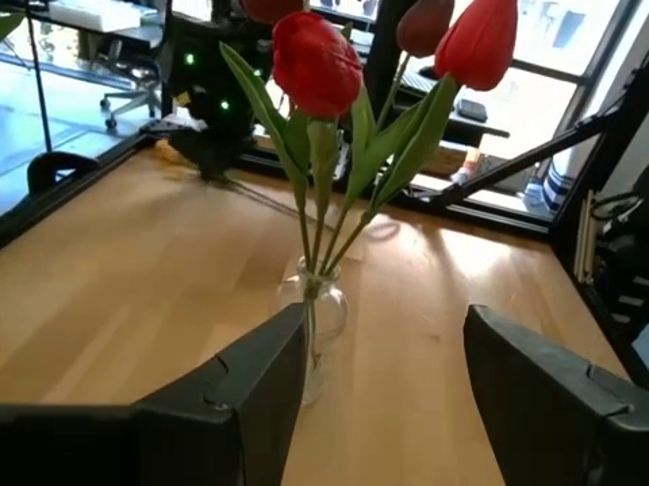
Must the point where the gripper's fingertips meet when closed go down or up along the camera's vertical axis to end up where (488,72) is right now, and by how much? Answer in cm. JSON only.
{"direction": "up", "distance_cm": 9.9}

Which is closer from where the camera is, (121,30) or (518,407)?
(518,407)

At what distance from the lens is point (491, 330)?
3.49 inches

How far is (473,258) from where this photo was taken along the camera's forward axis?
0.661 meters

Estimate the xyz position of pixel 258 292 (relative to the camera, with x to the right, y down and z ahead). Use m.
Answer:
(-0.074, 0.056, 0.495)

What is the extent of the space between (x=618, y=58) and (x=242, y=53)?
11.230ft

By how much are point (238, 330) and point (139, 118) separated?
3.023 metres

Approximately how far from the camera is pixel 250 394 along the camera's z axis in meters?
0.063

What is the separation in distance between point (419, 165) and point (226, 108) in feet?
1.397

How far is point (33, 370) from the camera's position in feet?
1.170

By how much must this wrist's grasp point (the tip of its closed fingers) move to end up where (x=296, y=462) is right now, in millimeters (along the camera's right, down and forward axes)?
(-35, 150, 228)

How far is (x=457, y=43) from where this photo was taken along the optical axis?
19.8 centimetres

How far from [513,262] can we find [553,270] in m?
0.072

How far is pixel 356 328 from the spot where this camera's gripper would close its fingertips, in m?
0.377

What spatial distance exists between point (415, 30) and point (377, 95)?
1.222ft

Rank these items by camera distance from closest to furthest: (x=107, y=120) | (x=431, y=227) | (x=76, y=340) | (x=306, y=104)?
(x=306, y=104) → (x=76, y=340) → (x=431, y=227) → (x=107, y=120)

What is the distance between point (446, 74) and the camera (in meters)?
0.206

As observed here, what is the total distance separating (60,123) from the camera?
2722mm

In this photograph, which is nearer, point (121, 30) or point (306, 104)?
point (306, 104)

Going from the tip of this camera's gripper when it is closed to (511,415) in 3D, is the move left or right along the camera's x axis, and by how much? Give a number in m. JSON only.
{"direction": "right", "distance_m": 0.019}

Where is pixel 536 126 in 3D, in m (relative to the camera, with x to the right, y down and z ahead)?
(1.644, -0.908, 3.339)

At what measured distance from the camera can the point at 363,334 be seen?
1.551ft

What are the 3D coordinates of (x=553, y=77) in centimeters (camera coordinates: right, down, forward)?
(168.0, -121.4, 314.2)

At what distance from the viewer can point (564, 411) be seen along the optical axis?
0.060 m

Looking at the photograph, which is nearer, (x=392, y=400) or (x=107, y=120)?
(x=392, y=400)

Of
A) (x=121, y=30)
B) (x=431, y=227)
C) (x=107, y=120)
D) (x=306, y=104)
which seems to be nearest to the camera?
(x=306, y=104)

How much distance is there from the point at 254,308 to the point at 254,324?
2.5cm
